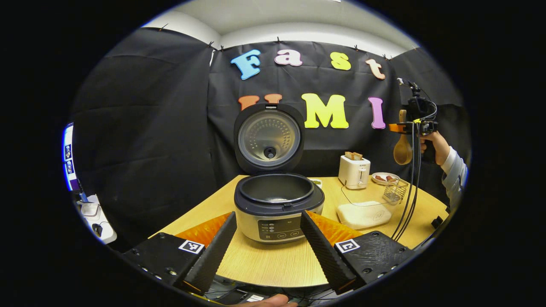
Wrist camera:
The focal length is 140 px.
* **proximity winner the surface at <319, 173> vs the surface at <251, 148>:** the surface at <251, 148>
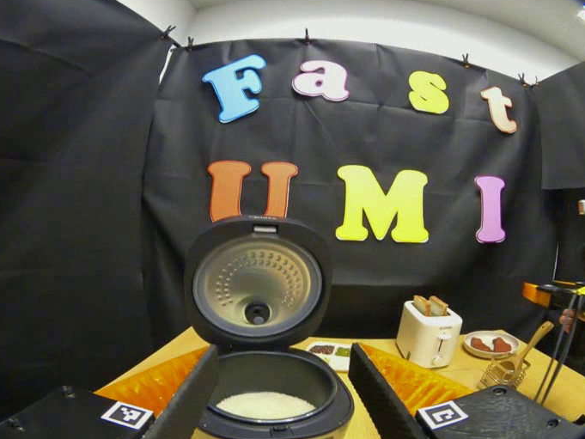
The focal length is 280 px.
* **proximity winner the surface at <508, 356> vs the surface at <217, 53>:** the surface at <508, 356>
